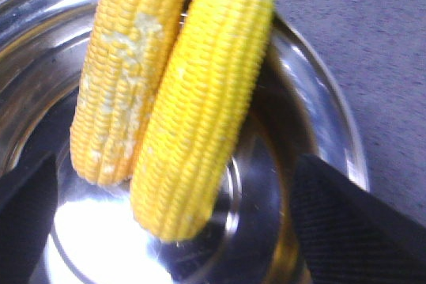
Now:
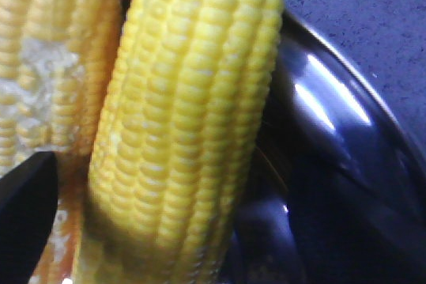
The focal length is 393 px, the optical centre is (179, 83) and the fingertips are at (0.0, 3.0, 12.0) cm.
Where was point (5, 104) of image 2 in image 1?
[120, 48]
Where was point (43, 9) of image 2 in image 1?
out of view
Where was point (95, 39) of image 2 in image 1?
[170, 18]
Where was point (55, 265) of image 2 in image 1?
[125, 160]
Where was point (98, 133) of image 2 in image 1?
[167, 72]
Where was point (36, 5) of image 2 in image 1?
out of view
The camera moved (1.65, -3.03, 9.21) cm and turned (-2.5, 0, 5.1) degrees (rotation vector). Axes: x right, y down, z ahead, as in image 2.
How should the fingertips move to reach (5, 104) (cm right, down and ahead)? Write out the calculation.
Same point in image 1: (120, 48)
Lens distortion: small
Corrected for the turn = (120, 48) rotated by (2.5, 0, -5.1) degrees = (116, 36)
Parallax in x = 116 − 5 = 111 px
Pixels from centre = 116 − 179 = -63 px
Depth = (focal length × move right − pixels from centre × move ahead) ÷ parallax = (393 × 1.65 − (-63) × 9.21) ÷ 111 = (648.45 − (-580.23)) ÷ 111 = 1228.68 ÷ 111 = 11.1 cm
Right of the camera = (x − centre x) × depth ÷ focal length = (5 − 179) × 11.1 ÷ 393 = -4.9 cm
Down from the camera = (y − centre y) × depth ÷ focal length = (104 − 83) × 11.1 ÷ 393 = 0.6 cm
From the fingertips = (right, down, depth) − fingertips = (-4.9, 0.6, 11.1) − (0.0, 3.0, 12.0) = (-4.9, -2.4, -0.9) cm
Is that point where the fingertips would close? no
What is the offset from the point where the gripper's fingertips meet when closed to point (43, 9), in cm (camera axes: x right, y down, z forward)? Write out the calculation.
Same point in image 1: out of view, so can't triangulate
Depth ≈ 10.2 cm
Right of the camera = (x − centre x) × depth ÷ focal length = (43 − 179) × 10.2 ÷ 393 = -3.5 cm
Down from the camera = (y − centre y) × depth ÷ focal length = (9 − 83) × 10.2 ÷ 393 = -1.9 cm
From the fingertips = (right, down, depth) − fingertips = (-3.5, -1.9, 10.2) − (0.0, 3.0, 12.0) = (-3.5, -4.9, -1.8) cm
Is that point where the fingertips would close? no
